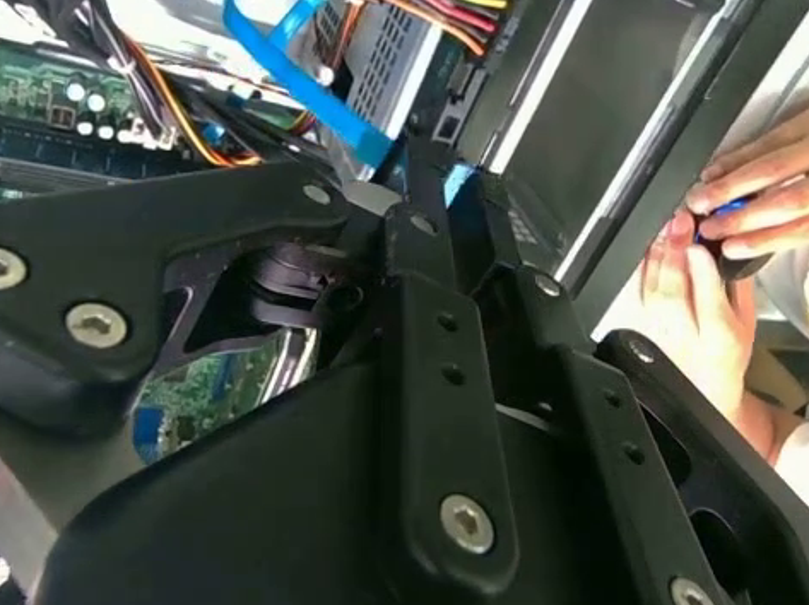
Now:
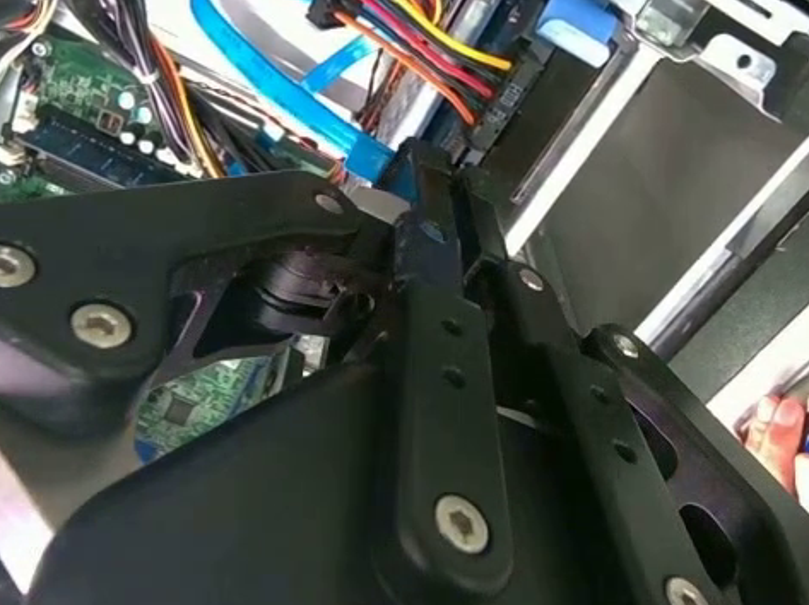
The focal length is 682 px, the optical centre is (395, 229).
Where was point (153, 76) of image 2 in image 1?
[130, 65]
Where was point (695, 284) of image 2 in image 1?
[650, 136]
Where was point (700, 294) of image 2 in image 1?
[655, 142]
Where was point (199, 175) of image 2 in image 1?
[170, 146]
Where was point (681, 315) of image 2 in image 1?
[643, 162]
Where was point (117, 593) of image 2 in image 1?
on the gripper
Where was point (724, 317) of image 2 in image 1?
[675, 155]
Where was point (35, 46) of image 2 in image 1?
out of view
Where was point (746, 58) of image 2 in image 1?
out of view
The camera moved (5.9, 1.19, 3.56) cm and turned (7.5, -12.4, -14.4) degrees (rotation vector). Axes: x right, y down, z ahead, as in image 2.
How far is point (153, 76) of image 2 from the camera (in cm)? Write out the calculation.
Match in image 1: (130, 65)
Lens distortion: small
Without the rotation = (130, 65) rotated by (-7.5, 12.4, 14.4) degrees = (326, 124)
Parallax in x = 326 - 153 = 173 px
Pixels from centre = 326 - 395 = -69 px
Depth = (focal length × move right - pixels from centre × move ahead) / parallax = (682 × 5.9 - (-69) × 3.56) / 173 = (4023.8 - (-245.64)) / 173 = 4269.44 / 173 = 24.7 cm
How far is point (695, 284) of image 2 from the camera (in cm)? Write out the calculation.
Match in image 1: (650, 136)
Lens distortion: small
Without the rotation = (650, 136) rotated by (-7.5, 12.4, 14.4) degrees = (840, 313)
Parallax in x = 840 - 695 = 145 px
Pixels from centre = 840 - 395 = 445 px
Depth = (focal length × move right - pixels from centre × move ahead) / parallax = (682 × 5.9 - 445 × 3.56) / 145 = (4023.8 - 1584.2) / 145 = 2439.6 / 145 = 16.8 cm
